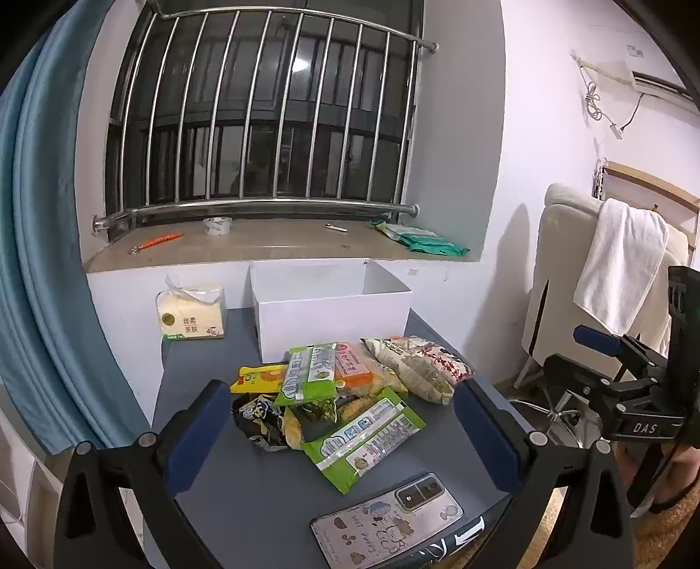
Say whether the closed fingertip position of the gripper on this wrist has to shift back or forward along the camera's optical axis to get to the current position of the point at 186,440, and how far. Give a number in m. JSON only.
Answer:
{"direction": "back", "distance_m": 0.065}

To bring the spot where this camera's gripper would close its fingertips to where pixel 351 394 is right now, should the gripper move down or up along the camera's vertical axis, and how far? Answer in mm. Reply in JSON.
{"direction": "down", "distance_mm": 78}

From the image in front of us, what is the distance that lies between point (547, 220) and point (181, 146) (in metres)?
1.23

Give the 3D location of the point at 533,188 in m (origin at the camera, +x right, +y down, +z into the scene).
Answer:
(0.704, -0.429, 0.758)

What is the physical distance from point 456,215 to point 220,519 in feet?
3.44

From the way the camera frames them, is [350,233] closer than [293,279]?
No

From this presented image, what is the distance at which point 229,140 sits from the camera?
808 mm

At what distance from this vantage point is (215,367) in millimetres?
415

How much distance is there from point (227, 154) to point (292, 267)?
24.55 inches

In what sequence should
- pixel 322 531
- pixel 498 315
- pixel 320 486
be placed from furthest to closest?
1. pixel 498 315
2. pixel 320 486
3. pixel 322 531

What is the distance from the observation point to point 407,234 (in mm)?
880

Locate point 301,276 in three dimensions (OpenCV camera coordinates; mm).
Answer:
(-101, -62, 617)

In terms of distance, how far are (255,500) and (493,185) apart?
95.9cm

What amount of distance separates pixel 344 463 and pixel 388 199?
3.761 ft

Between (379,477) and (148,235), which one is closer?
(379,477)

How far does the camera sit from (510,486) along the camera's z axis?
5.6 cm

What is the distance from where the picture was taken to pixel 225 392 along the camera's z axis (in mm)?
97

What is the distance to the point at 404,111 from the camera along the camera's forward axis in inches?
38.73

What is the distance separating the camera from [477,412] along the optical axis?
84 millimetres

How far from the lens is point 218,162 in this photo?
834mm

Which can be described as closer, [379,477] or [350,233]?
[379,477]

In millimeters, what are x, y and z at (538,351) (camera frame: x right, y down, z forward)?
(715, 177, 797)

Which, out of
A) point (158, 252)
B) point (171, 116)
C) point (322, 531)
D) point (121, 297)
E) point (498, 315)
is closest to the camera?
point (322, 531)

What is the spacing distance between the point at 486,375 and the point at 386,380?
107.4 cm

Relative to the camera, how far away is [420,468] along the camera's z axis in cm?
29.0

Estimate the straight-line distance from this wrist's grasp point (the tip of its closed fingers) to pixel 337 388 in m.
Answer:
0.20

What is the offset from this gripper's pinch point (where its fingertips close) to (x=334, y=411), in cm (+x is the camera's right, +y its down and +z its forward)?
(-1.3, 11.0, 21.1)
